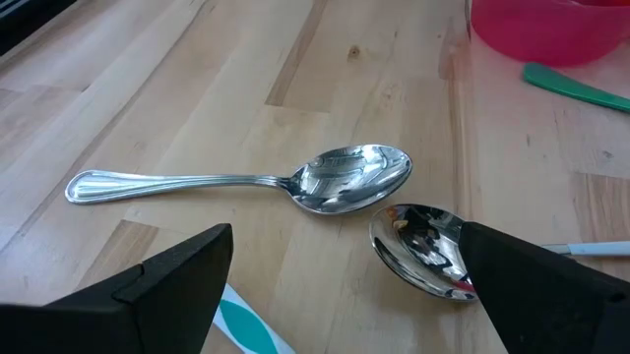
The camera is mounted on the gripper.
Getting the TCP in line with the teal-handled spoon at (x=541, y=75) takes 5.4 inches to the right and 1.9 inches up.
The lateral shift required before the jaws line up with the metal spoon at (x=355, y=173) is 0.3 inches to the right.
